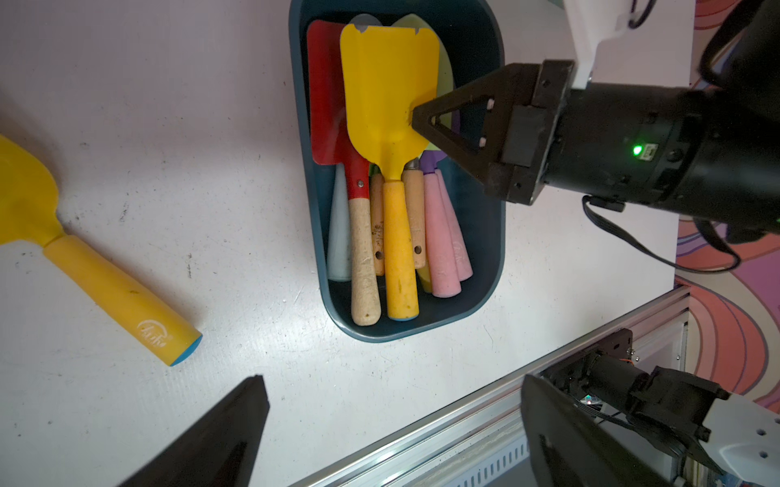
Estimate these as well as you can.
Q1. Does the right side of the frame lie nearer to the yellow shovel handle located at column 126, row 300 than the left side does?
A1. no

Q2. Relative to the yellow shovel handle, is steering to the right a move toward or away from it?
A2. away from

